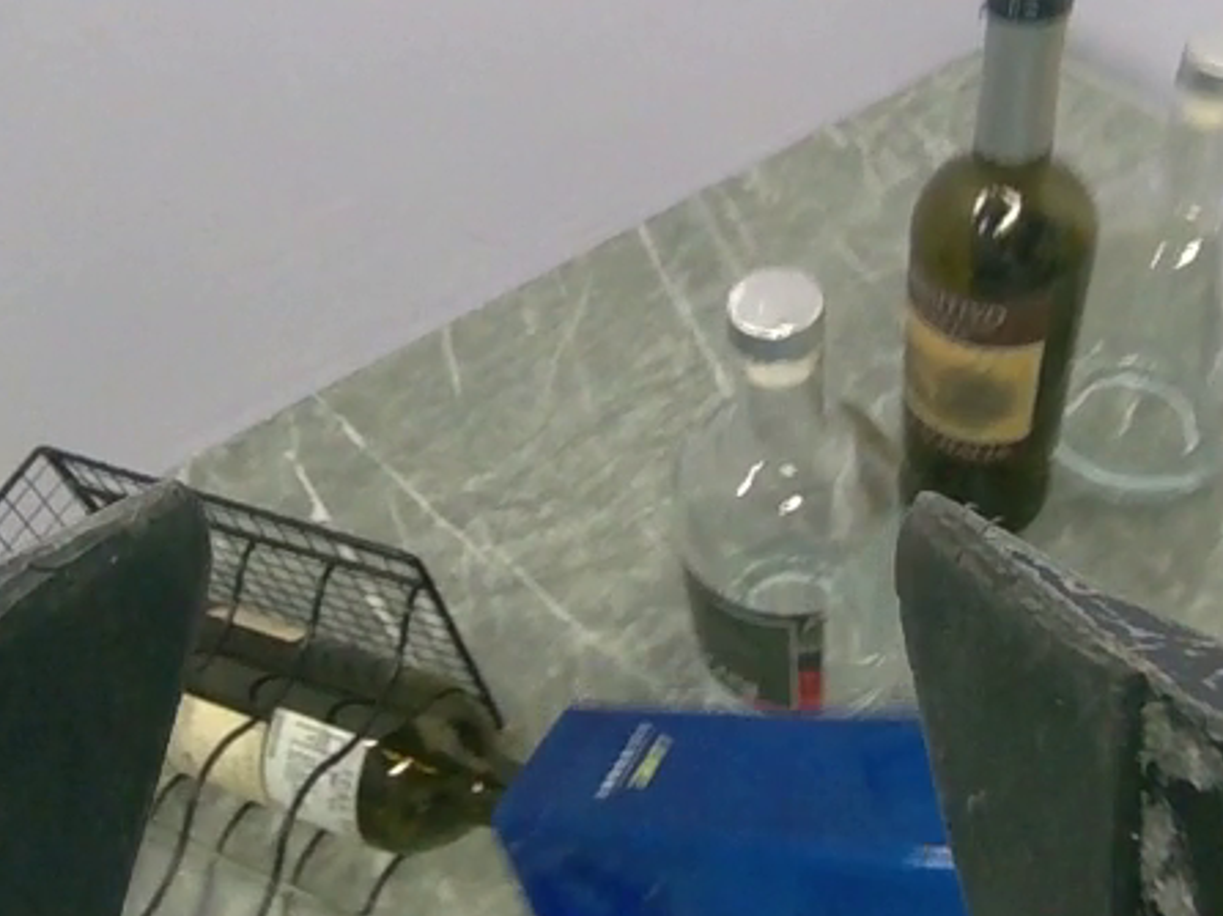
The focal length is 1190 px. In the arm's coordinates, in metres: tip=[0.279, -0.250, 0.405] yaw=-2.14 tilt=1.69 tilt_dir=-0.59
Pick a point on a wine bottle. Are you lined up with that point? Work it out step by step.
Wine bottle: pixel (313, 717)
Going straight down, the gripper lands: below the picture
Error right in the picture ≈ -0.150 m
Error up in the picture ≈ 0.156 m
Picture right, in the arm's axes = (cos(yaw), sin(yaw)) = (cos(-2.14), sin(-2.14)) = (-0.539, -0.842)
Picture up, in the arm's axes = (-sin(yaw), cos(yaw)) = (0.842, -0.539)
Move = error right × picture right + error up × picture up = -0.150 × (-0.539, -0.842) + 0.156 × (0.842, -0.539) = (0.212, 0.042) m
New position = tip + move = (0.279, -0.250) + (0.212, 0.042) = (0.491, -0.208) m
Length of the move = √(0.212² + 0.042²) = 0.216 m
Lined up (within 0.02 m)? 0.216 ≥ 0.02, so no
